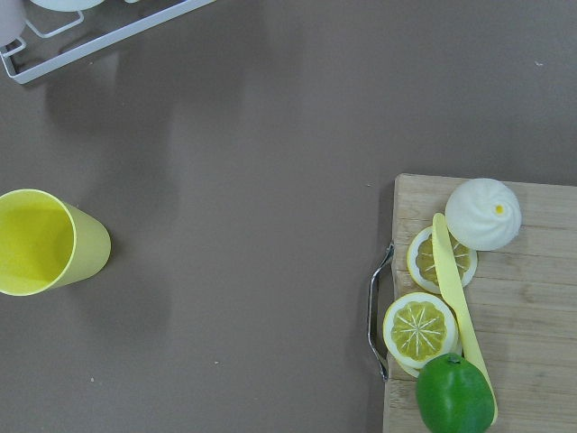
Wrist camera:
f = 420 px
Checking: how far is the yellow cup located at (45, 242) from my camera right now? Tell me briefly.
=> Roughly 0.362 meters.
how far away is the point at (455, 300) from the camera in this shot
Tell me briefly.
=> Approximately 0.339 meters.
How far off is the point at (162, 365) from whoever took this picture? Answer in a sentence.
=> I'd estimate 0.361 meters.
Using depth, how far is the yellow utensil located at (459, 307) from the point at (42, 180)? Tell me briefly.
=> Close to 0.382 meters.
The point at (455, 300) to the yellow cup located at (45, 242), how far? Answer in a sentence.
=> My estimate is 0.349 meters.
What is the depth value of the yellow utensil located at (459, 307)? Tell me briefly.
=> Around 0.338 meters.
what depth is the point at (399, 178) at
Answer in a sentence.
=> That's 0.366 meters.
